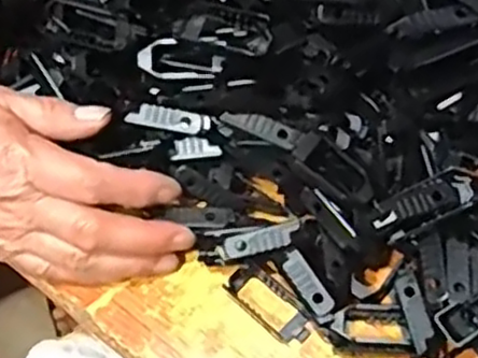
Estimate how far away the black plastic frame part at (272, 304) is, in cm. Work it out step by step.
Endpoints: (235, 269), (307, 337)
True size ≈ 5.3 cm
Size in pixels = sqrt((307 - 235)^2 + (337 - 269)^2) = 99 px
Focal length ≈ 730 px
Depth = focal length * true size / size in pixels = 730 * 5.3 / 99 = 39.1 cm
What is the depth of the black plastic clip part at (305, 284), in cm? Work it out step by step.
Endpoints: (286, 253), (329, 316)
True size ≈ 4.0 cm
Size in pixels = sqrt((329 - 286)^2 + (316 - 253)^2) = 76 px
Depth = focal length * true size / size in pixels = 730 * 4.0 / 76 = 38.4 cm
